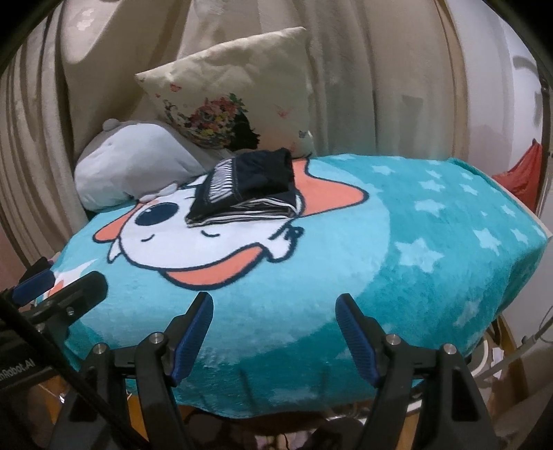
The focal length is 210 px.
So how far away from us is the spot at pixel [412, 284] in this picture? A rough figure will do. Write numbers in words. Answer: Seventeen centimetres
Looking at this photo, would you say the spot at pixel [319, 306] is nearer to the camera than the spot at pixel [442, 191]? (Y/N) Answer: Y
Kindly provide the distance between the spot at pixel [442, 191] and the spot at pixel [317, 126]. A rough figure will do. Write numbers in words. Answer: Thirty-two centimetres
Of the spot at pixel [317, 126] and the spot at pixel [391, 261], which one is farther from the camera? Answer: The spot at pixel [317, 126]
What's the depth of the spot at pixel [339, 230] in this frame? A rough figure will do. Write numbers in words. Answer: Twenty-five centimetres
